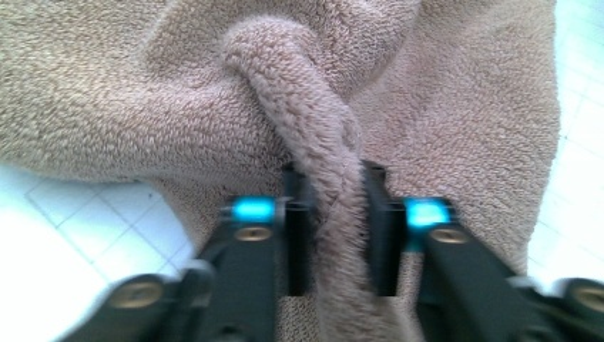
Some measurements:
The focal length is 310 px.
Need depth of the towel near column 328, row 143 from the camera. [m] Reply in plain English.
The camera is 0.098 m from the towel near column 328, row 143.

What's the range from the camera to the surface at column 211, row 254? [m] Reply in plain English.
Somewhere near 0.067 m.

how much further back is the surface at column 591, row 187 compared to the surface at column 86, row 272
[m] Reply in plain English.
Around 0.034 m, I think.

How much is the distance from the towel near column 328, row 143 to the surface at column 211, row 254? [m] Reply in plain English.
My estimate is 0.050 m.

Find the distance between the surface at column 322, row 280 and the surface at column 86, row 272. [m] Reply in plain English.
~0.098 m

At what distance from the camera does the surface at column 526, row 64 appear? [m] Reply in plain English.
About 0.167 m.

